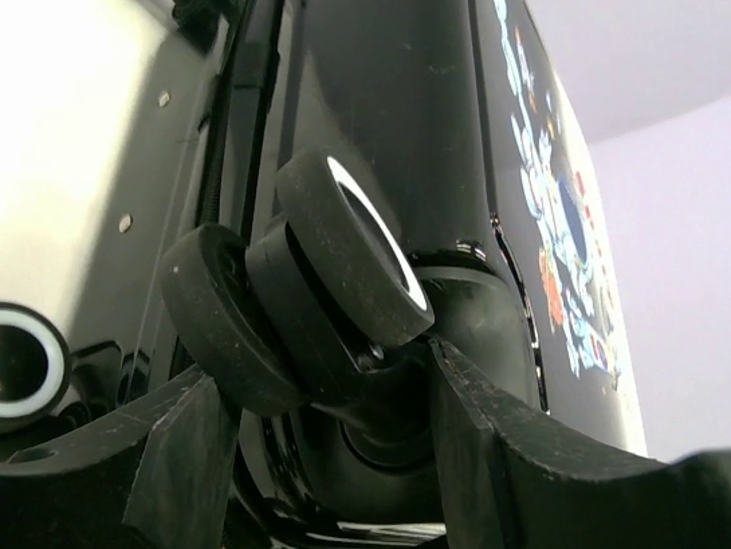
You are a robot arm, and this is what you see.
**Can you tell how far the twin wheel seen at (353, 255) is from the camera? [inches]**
4.4in

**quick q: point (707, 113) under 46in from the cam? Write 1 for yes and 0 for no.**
1

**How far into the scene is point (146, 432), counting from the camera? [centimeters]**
8.5cm

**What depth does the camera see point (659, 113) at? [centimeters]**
79.5cm

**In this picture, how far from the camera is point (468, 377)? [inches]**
4.6in

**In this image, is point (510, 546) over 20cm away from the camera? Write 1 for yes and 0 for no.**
0

